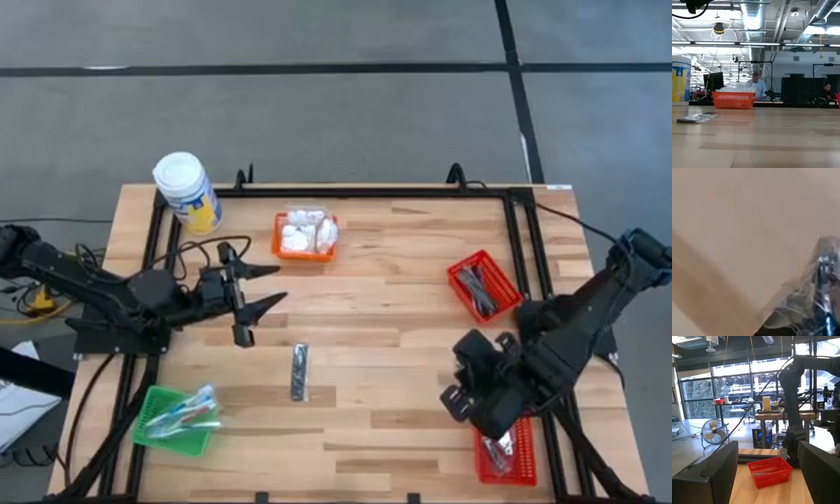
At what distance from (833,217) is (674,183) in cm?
12.0

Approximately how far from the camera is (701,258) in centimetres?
27.7

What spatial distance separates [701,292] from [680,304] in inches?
0.70

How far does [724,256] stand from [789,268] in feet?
0.159

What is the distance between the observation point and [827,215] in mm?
259

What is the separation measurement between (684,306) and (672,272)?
2.7cm

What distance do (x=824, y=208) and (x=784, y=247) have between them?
0.039m

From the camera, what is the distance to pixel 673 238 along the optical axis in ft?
0.925

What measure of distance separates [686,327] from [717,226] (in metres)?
0.077

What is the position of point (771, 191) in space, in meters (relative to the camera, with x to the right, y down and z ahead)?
(0.011, -0.043, 0.268)

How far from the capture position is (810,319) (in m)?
0.086

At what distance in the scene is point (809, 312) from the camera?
8.9 cm

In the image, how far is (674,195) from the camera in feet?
0.929

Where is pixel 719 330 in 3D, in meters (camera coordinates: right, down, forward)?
(-0.026, 0.056, 0.272)

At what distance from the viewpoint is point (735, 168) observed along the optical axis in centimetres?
27.4

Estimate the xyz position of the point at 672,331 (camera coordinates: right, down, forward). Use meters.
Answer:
(-0.060, 0.058, 0.279)

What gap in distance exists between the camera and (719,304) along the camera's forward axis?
0.273 m

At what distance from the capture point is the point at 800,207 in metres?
0.263
